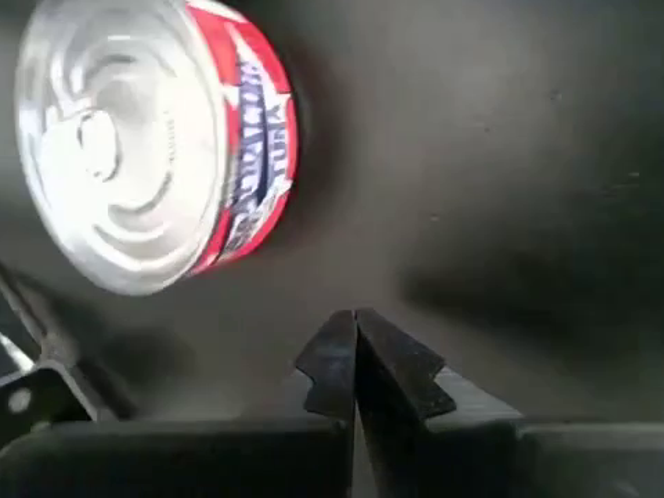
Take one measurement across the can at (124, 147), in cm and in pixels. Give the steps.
Real size ≈ 8.2 cm
Edges: (20, 147), (296, 147)
Size in the image = 296 - 20 = 276 px
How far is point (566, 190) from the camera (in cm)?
9.9
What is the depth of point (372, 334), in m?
0.09
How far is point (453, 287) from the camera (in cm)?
11.7
